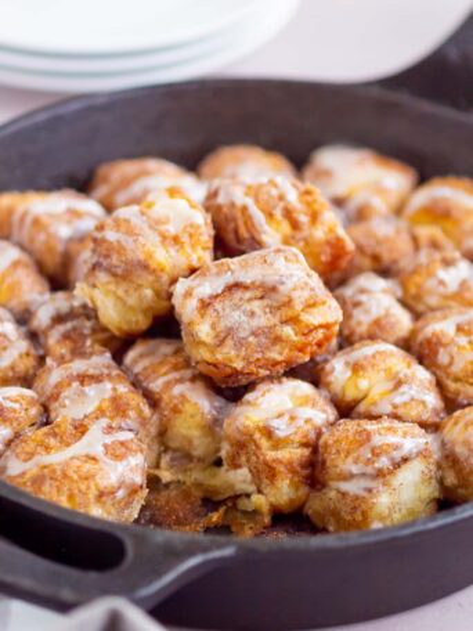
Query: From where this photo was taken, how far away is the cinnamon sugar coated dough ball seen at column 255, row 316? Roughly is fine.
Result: 511 mm
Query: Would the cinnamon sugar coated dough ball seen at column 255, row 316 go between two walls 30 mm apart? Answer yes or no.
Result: no
